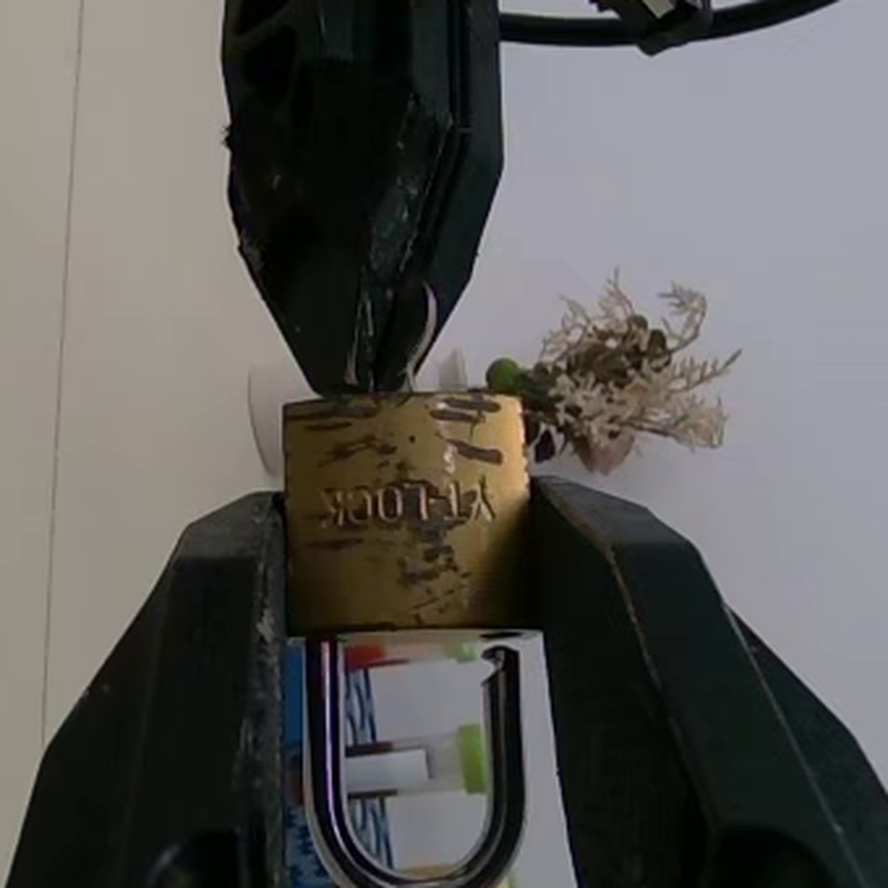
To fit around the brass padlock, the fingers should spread 0.9 inches.
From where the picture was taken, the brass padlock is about 3.8 inches away.
